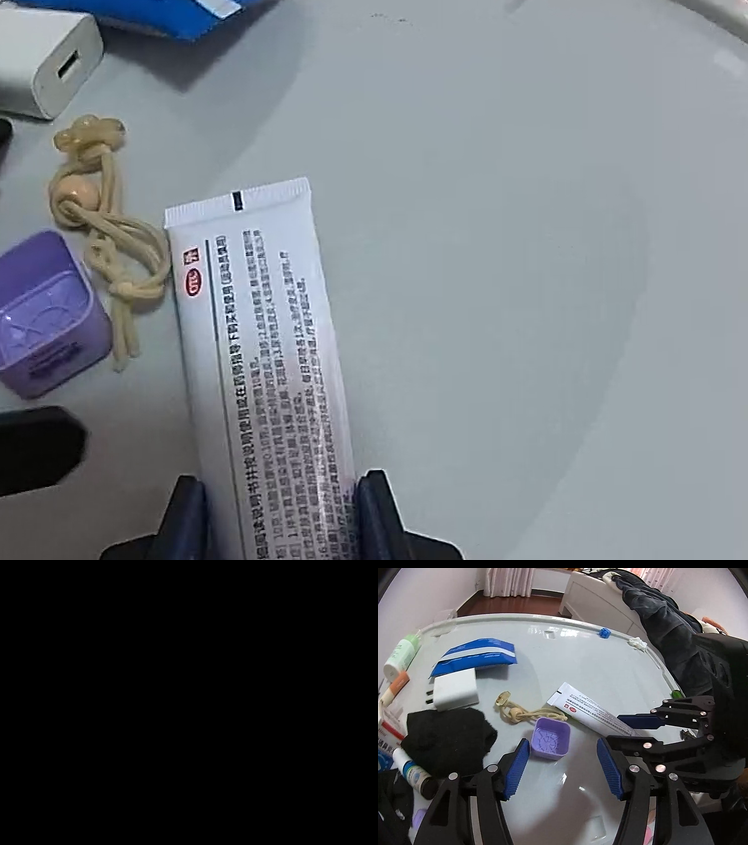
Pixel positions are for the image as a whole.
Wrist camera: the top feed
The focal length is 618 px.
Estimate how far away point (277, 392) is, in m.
0.12
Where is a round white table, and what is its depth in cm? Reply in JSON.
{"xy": [629, 174], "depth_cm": 15.1}
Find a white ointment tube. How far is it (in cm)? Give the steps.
Location: (269, 414)
Endpoints: (196, 446), (349, 421)
Size in pixels = √((349 − 196)² + (446 − 421)²) = 155 px
Physical size ≈ 3.1 cm
Depth = focal length × physical size / size in pixels = 618 × 3.1 / 155 = 12.4 cm
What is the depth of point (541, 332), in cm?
13.6
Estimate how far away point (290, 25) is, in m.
0.19
